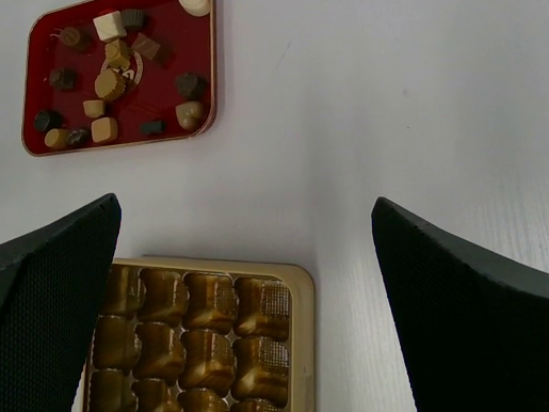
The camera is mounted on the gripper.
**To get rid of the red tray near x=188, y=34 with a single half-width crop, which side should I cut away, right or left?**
left

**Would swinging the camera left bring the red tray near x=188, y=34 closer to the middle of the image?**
yes

